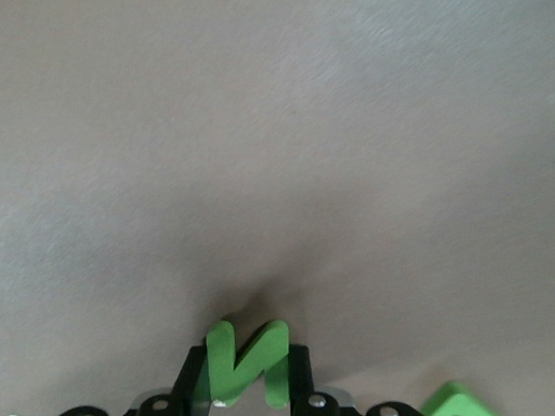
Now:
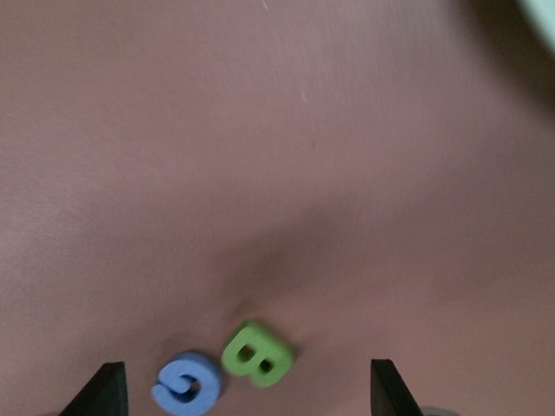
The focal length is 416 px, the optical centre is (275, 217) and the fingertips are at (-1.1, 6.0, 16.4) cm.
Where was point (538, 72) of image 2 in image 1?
out of view
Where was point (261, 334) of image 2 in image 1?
[474, 404]
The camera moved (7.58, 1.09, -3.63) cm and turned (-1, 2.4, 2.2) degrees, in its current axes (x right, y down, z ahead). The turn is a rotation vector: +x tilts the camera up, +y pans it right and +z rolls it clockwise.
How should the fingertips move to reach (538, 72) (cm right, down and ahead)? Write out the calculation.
Same point in image 1: out of view, so can't triangulate
Depth ≈ 18.2 cm
Right of the camera = (x - centre x) × depth / focal length = (538 - 275) × 18.2 / 416 = 11.5 cm
Down from the camera = (y - centre y) × depth / focal length = (72 - 217) × 18.2 / 416 = -6.3 cm
Offset = (right, down, depth) - fingertips = (11.5, -6.3, 18.2) - (-1.1, 6.0, 16.4) = (12.6, -12.3, 1.8) cm
Between the fingers? no
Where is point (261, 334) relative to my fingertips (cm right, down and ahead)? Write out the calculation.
Same point in image 1: (474, 404)
Lens distortion: small
Without the rotation = (474, 404) rotated by (1, -2.4, -2.2) degrees = (458, 385)
Shift in x = 458 - 261 = 197 px
Pixels from centre = 458 - 275 = 183 px
Depth = (focal length × move right - pixels from centre × move ahead) / shift = (416 × 7.58 - 183 × (-3.63)) / 197 = (3153.28 - (-664.29)) / 197 = 3817.57 / 197 = 19.4 cm
Right of the camera = (x - centre x) × depth / focal length = (261 - 275) × 19.4 / 416 = -0.7 cm
Down from the camera = (y - centre y) × depth / focal length = (334 - 217) × 19.4 / 416 = 5.5 cm
Offset = (right, down, depth) - fingertips = (-0.7, 5.5, 19.4) - (-1.1, 6.0, 16.4) = (0.4, -0.5, 3.0) cm
Between the fingers? no
